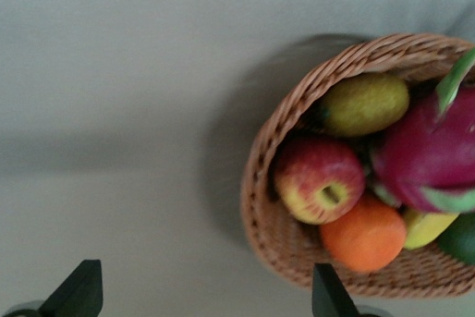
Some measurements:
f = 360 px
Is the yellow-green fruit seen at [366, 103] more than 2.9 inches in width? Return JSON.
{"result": false}

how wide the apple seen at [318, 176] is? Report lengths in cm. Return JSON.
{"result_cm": 7.0}

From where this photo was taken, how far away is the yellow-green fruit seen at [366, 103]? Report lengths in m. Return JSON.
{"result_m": 0.261}

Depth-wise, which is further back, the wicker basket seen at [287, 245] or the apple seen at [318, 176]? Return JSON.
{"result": "wicker basket"}

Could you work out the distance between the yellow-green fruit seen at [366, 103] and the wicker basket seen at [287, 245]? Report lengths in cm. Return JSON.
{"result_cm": 14.7}

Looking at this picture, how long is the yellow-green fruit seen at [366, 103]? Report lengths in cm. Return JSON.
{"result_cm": 6.5}

